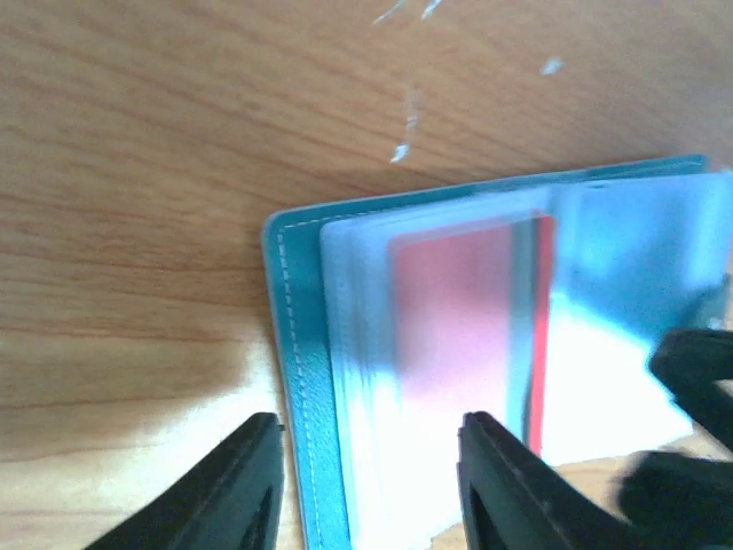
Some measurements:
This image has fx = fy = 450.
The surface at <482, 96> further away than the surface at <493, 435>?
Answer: Yep.
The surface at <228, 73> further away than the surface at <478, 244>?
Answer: Nope.
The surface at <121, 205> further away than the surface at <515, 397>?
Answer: Nope.
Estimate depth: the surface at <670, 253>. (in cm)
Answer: 14.0 cm.
